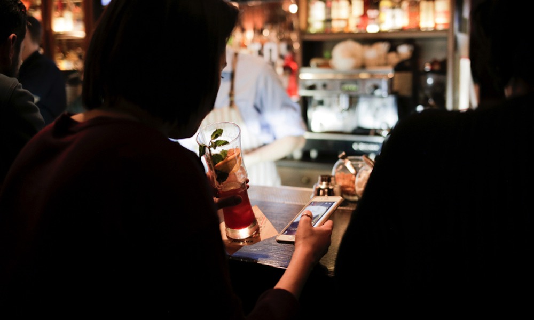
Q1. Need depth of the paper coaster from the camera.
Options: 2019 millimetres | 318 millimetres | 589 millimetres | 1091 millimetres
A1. 1091 millimetres

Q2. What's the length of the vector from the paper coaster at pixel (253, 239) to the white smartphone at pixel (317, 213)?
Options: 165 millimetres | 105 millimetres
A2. 105 millimetres

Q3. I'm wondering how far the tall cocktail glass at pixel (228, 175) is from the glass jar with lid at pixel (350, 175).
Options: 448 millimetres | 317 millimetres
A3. 317 millimetres

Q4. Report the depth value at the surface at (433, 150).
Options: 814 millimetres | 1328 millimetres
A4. 814 millimetres

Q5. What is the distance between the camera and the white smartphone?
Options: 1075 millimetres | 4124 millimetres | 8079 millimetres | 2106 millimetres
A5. 1075 millimetres

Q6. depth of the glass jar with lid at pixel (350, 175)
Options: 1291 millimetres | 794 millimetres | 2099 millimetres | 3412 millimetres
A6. 1291 millimetres

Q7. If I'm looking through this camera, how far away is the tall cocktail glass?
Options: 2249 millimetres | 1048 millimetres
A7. 1048 millimetres

